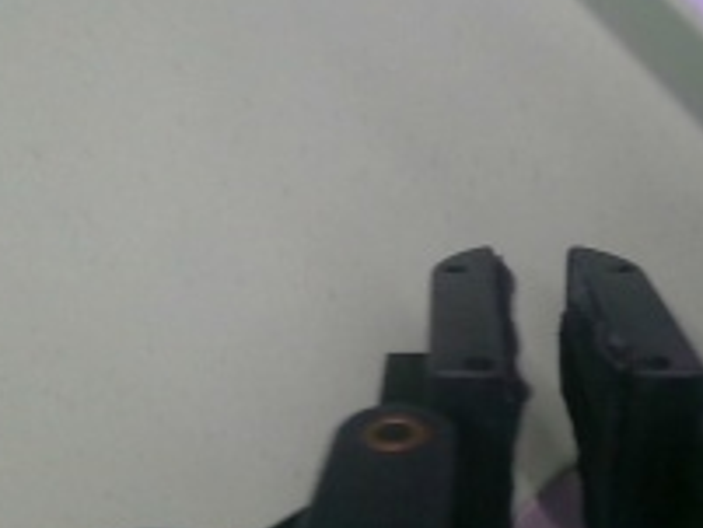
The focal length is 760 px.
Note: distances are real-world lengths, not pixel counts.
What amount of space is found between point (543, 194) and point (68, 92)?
93 millimetres

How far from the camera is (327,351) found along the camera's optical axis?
0.426 feet

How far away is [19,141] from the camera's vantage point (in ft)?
0.504

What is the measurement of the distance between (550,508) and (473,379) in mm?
53

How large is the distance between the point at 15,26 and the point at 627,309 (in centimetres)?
13.7

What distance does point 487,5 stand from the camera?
146mm

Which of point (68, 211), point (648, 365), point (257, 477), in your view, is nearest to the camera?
point (648, 365)

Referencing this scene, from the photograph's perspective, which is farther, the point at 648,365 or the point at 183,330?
the point at 183,330

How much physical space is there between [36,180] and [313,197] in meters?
0.052

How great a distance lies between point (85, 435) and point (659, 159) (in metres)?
0.109

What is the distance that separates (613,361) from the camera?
0.073 m

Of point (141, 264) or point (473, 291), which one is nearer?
point (473, 291)

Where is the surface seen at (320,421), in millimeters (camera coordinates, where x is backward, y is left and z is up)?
(-126, 5, -26)

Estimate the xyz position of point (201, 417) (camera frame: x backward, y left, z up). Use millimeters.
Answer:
(-130, 24, -25)

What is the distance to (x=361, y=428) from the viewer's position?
0.072 meters

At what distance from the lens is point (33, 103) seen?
0.156m

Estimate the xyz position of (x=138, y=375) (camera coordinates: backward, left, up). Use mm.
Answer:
(-134, 35, -19)

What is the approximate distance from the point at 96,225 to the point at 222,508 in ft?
0.184

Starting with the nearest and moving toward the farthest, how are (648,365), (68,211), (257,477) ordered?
(648,365), (257,477), (68,211)

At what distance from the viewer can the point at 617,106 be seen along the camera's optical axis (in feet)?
0.440

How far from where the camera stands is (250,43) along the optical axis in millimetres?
152

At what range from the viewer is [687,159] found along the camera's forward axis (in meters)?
0.128
